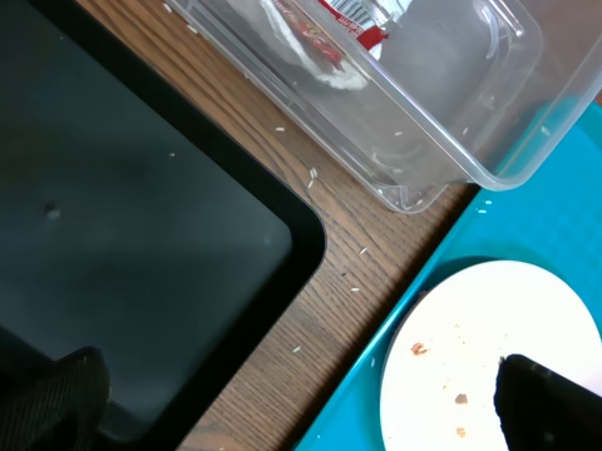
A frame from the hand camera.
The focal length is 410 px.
<question>Suppose you drive the end effector forward by 28 cm. Would you still come up short of the black tray at x=52, y=188?
A. Yes
B. No</question>
<answer>B</answer>
<question>To get my fingers lined up with the black tray at x=52, y=188, which way and how far do I move sideways?
A. left: 14.4 cm
B. right: 14.4 cm</question>
<answer>A</answer>
